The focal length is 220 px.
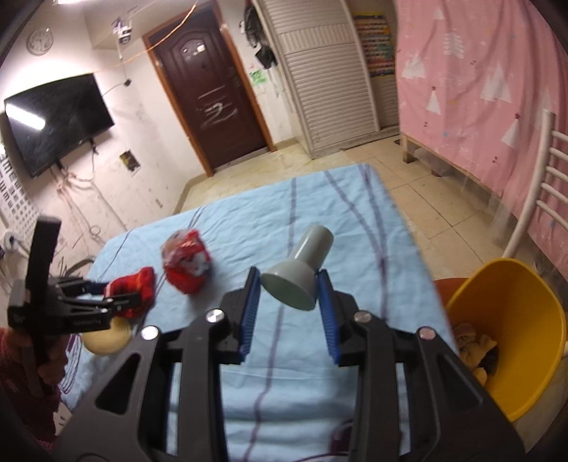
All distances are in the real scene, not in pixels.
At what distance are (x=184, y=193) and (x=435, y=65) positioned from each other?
8.588ft

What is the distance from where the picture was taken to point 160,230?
1.100 ft

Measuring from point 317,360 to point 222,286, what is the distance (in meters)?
0.118

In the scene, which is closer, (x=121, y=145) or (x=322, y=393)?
(x=322, y=393)

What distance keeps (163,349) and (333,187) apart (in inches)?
9.63

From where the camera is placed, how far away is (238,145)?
8.027 ft

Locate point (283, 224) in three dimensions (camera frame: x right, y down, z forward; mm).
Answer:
(-4, 0, 244)

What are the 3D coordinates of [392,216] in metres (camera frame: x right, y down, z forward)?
(0.104, -0.007, 0.201)

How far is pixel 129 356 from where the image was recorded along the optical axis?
0.050 metres

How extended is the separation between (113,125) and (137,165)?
0.454 m

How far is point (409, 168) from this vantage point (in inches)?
57.65

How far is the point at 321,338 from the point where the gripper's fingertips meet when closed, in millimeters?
51

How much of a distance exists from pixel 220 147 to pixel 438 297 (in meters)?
2.638

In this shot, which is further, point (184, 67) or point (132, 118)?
point (184, 67)

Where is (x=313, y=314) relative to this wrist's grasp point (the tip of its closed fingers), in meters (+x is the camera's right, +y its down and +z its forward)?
(0.019, 0.032, 0.026)

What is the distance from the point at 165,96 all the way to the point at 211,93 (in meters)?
0.532

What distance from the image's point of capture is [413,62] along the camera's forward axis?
3.040ft

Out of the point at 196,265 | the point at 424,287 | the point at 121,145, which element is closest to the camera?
the point at 424,287

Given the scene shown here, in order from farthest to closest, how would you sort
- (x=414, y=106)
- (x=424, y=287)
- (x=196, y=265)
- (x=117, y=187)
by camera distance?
(x=117, y=187) > (x=414, y=106) > (x=196, y=265) > (x=424, y=287)

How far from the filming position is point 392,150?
5.662 feet

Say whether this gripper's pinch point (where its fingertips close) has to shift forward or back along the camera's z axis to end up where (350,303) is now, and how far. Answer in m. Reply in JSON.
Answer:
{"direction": "back", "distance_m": 0.040}

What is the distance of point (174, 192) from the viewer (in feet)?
6.970

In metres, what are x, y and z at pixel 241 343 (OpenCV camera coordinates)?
(-0.017, 0.044, 0.071)

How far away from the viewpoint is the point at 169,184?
81.32 inches

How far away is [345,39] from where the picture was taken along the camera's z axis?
1324 mm

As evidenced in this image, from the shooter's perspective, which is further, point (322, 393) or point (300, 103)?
point (300, 103)

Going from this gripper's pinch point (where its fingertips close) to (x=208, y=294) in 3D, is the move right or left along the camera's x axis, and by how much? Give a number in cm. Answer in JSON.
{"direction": "left", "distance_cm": 8.1}
